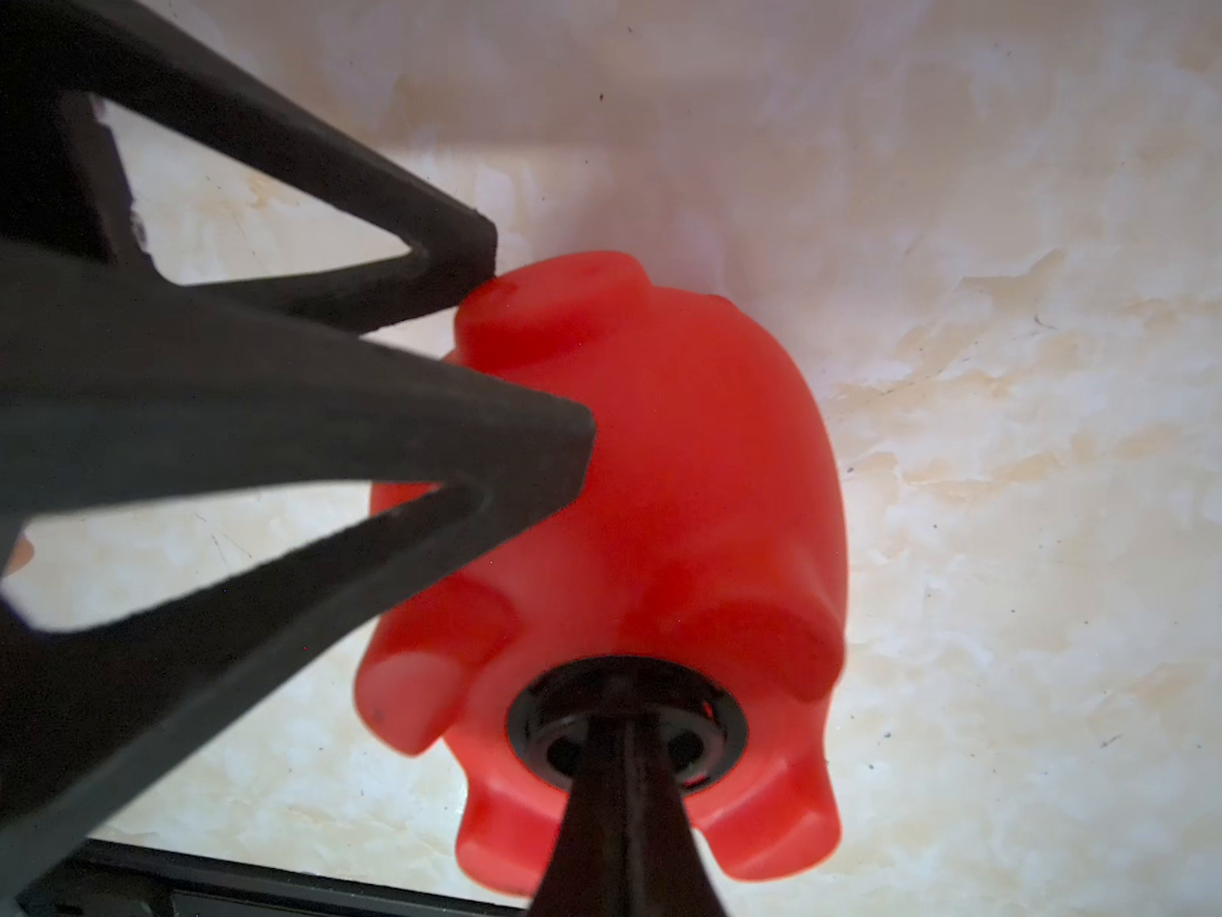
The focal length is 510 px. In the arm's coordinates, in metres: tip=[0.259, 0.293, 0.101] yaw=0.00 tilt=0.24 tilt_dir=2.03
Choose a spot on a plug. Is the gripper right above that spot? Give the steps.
Plug: pixel (538, 716)
Spot straight below the gripper: (655, 524)
Error right in the image ~ -0.015 m
Error up in the image ~ 0.008 m (measured in the arm's xy plane; from this camera angle, the point appears below the landing spot)
Image right, in the arm's axes = (cos(yaw), sin(yaw)) = (cos(0.00), sin(0.00)) = (1.000, 0.000)
Image up, in the arm's axes = (-sin(yaw), cos(yaw)) = (0.000, 1.000)
Move = error right * image right + error up * image up = -0.015 * (1.000, 0.000) + 0.008 * (0.000, 1.000) = (-0.015, 0.008) m
Goal = tip + move = (0.259, 0.293) + (-0.015, 0.008) = (0.244, 0.301) m
Distance to move = sqrt((-0.015)**2 + 0.008**2) = 0.017 m
Lined up (within 0.02 m)? 0.017 < 0.02, so yes
